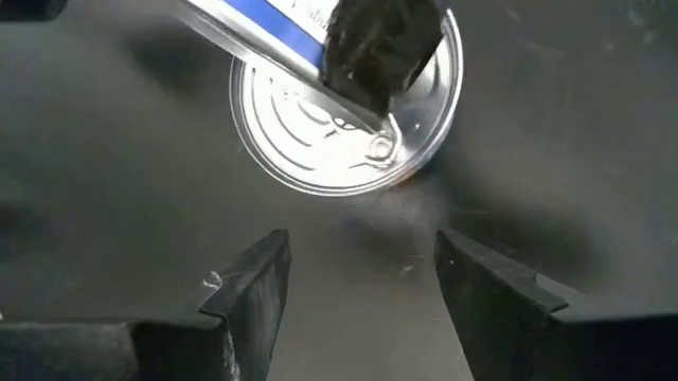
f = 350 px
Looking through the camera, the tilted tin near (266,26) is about 0.070m away.
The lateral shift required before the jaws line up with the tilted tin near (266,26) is 0.025m to the left.
